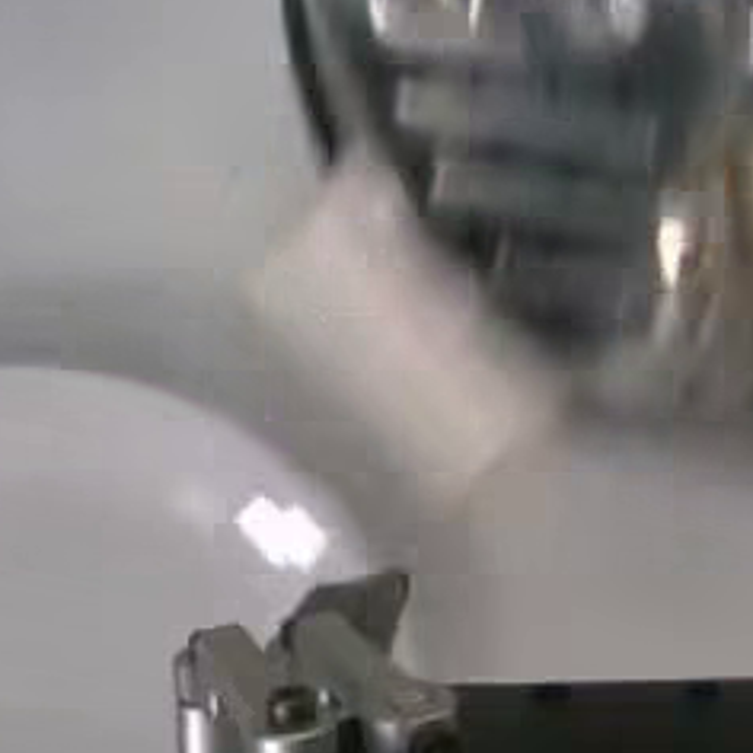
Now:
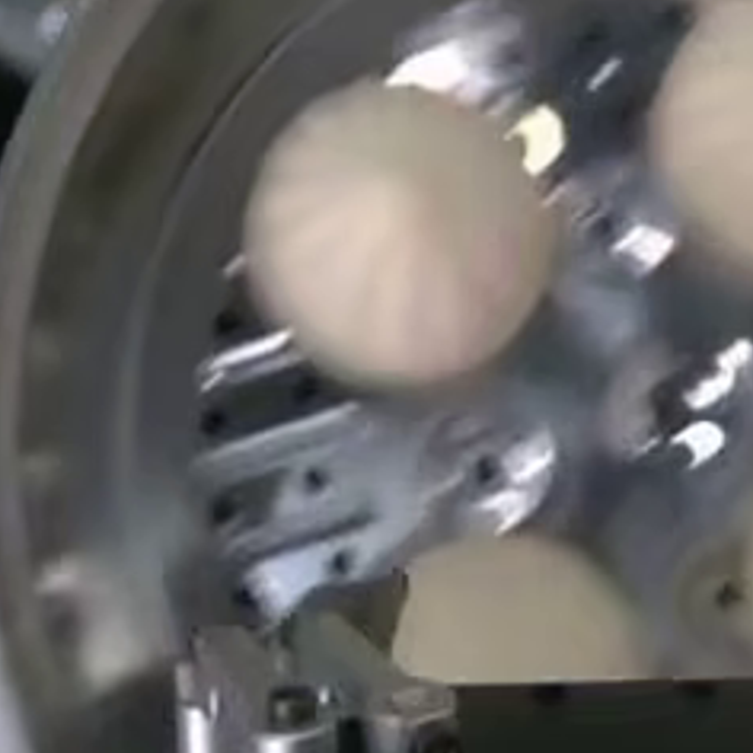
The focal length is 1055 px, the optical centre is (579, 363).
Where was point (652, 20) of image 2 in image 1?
out of view
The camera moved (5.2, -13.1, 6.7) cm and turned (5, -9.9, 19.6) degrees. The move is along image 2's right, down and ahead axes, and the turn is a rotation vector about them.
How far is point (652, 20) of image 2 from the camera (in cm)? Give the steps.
Match in image 1: out of view, so can't triangulate
Depth by eye ≈ 29.5 cm
